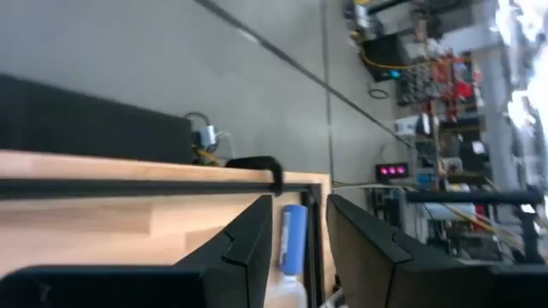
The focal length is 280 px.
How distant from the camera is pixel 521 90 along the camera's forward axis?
342.6 cm

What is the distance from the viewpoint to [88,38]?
1.061 meters

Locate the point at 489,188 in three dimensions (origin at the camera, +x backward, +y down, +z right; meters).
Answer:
(-0.889, 0.104, 0.691)

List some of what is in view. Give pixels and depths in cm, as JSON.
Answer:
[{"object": "blue bottle", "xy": [292, 239], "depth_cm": 55.7}]

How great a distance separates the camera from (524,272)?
35 millimetres

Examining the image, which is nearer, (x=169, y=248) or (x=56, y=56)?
(x=169, y=248)

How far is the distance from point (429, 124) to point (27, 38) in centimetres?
438.7

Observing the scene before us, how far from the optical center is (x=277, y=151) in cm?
209.7

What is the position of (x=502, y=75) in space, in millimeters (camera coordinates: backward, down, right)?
(-3593, -1062, 2961)

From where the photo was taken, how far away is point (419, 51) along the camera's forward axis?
3935 millimetres

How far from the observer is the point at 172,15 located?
4.586 feet

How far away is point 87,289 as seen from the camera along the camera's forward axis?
1.38 inches

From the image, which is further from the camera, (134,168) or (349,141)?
(349,141)

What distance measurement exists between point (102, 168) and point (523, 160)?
14.097 ft

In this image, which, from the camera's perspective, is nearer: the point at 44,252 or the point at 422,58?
the point at 44,252

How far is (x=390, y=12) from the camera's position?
3912 millimetres

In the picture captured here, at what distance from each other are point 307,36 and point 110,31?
195.3 centimetres

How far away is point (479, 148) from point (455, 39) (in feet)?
5.102
